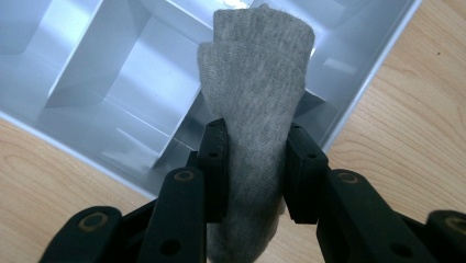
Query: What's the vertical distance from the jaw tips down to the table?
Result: 69 millimetres
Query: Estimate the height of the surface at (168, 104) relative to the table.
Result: 0 millimetres
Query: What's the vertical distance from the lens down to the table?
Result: 179 millimetres
